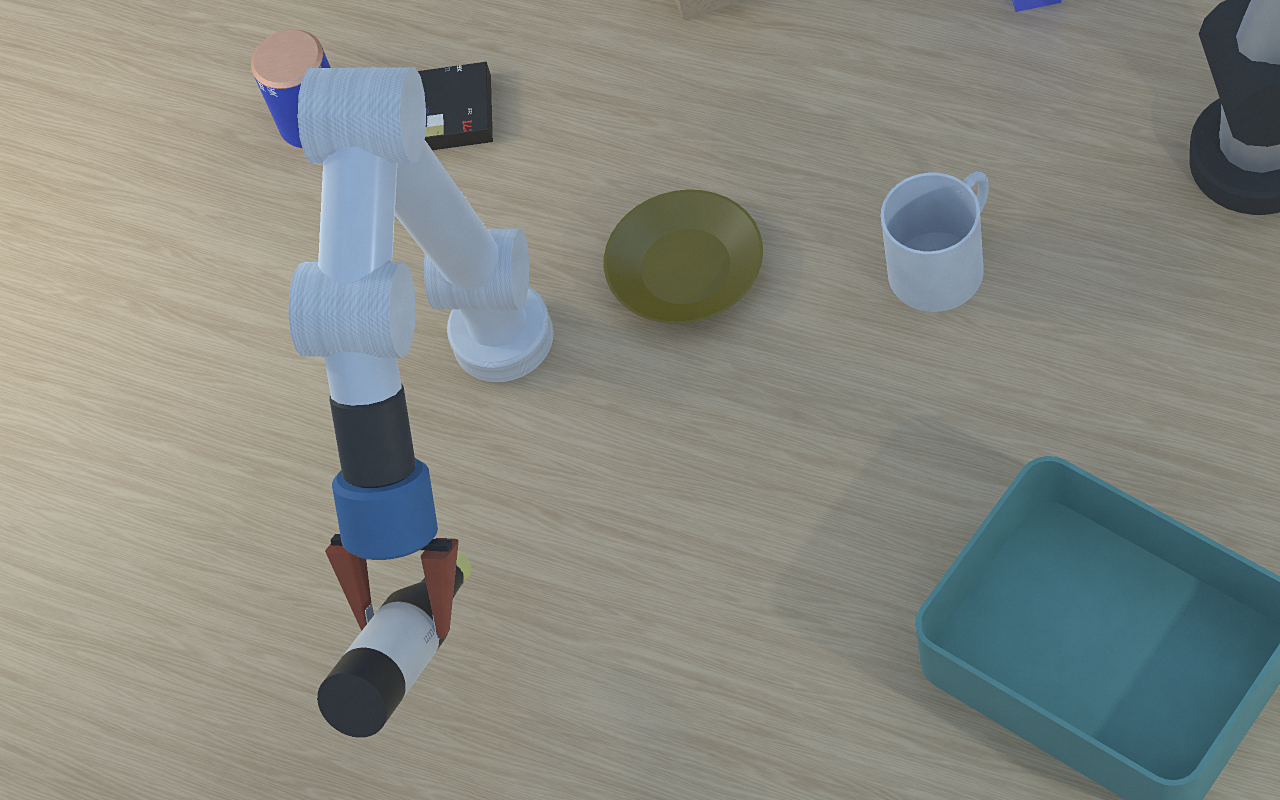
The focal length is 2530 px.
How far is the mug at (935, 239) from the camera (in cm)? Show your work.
Actual span ≈ 12.9 cm
Edge pixels: (935, 173), (935, 311)
Span in the image = 311 − 173 = 138 px
Distance = focal length × actual span ÷ span in the image = 2530 × 12.9 ÷ 138 = 236.5 cm
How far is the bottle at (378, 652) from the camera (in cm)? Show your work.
Actual span ≈ 5.8 cm
Edge pixels: (358, 637), (415, 680)
Span in the image = √((415 − 358)² + (680 − 637)²) = 71 px
Distance = focal length × actual span ÷ span in the image = 2530 × 5.8 ÷ 71 = 206.7 cm
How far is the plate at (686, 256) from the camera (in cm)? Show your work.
Actual span ≈ 15.4 cm
Edge pixels: (604, 256), (762, 256)
Span in the image = 762 − 604 = 158 px
Distance = focal length × actual span ÷ span in the image = 2530 × 15.4 ÷ 158 = 246.6 cm
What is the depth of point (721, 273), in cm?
243.6
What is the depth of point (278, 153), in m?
2.598
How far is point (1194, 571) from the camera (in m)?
2.193
